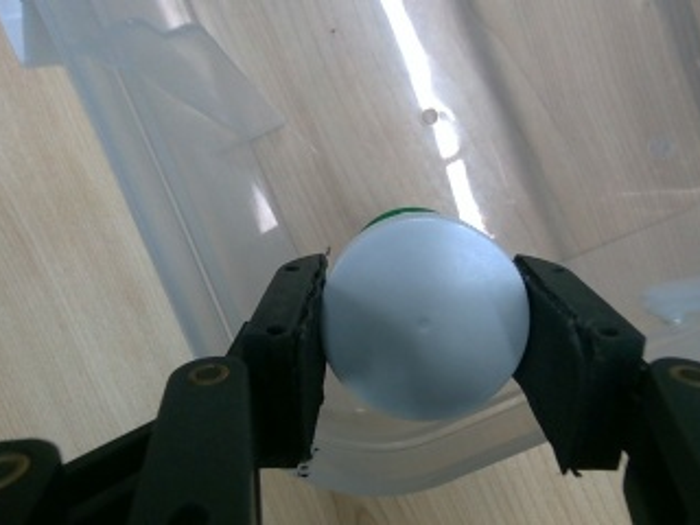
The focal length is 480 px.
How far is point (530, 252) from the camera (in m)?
0.190
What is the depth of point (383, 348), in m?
0.088
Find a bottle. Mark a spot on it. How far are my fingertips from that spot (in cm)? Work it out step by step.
Where the fingertips would meet: at (415, 289), depth ≈ 11.2 cm
Bottle: at (423, 318), depth ≈ 8.7 cm
Forward = object depth - fingertip depth = 8.7 - 11.2 = -2.5 cm
Right of the fingertips ≈ -0.1 cm
Down from the fingertips ≈ 0.4 cm
Distance = √(forward² + right² + down²) = √((-2.5)² + (-0.1)² + 0.4²) = 2.5 cm
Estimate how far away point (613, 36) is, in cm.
18.3
